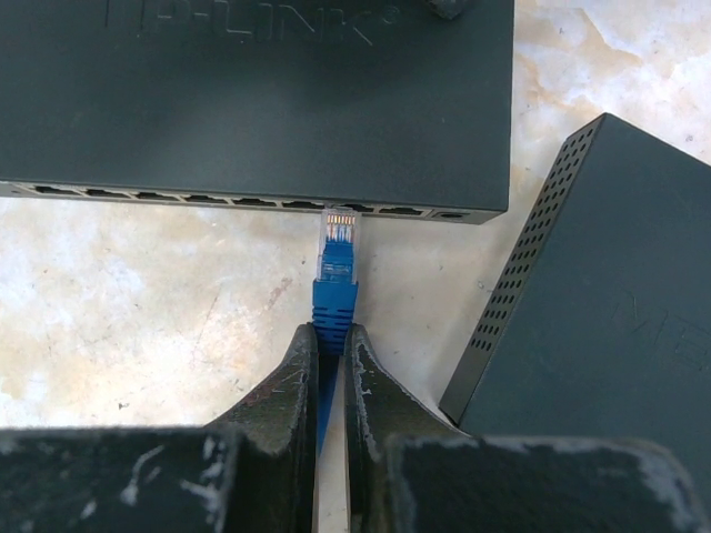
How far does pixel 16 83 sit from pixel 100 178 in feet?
0.115

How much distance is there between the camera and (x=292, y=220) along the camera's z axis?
0.508 feet

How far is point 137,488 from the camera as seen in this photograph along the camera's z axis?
3.1 centimetres

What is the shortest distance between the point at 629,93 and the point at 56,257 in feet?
0.648

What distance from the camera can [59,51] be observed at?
0.426 feet

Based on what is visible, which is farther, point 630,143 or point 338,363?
point 630,143

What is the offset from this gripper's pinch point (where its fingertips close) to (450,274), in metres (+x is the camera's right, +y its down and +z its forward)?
(0.037, -0.019, 0.008)

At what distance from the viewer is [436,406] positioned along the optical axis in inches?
6.07

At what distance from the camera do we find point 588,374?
13.2 cm

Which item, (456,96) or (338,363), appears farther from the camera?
(456,96)

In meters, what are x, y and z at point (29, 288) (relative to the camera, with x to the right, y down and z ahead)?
(-0.103, 0.007, 0.149)

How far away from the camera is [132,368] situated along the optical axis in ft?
0.489

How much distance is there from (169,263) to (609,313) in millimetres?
132

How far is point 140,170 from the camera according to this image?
0.427 ft

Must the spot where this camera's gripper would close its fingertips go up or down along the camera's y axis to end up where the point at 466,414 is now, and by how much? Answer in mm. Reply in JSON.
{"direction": "down", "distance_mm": 18}

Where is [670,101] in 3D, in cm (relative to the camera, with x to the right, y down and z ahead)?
(10.8, -5.7, 16.5)

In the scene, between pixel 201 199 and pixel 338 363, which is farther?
pixel 201 199

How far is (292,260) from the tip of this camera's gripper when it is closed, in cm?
2.8

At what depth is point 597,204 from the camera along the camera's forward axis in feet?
0.443

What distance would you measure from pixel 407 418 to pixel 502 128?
91 mm

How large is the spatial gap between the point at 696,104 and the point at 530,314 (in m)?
0.104

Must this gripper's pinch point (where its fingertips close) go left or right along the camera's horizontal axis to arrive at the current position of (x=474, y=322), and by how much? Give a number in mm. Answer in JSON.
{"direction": "right", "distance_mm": 45}

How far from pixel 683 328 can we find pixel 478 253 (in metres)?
0.061

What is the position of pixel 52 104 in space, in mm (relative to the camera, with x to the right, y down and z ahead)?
(-82, -44, 129)

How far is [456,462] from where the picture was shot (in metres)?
0.033
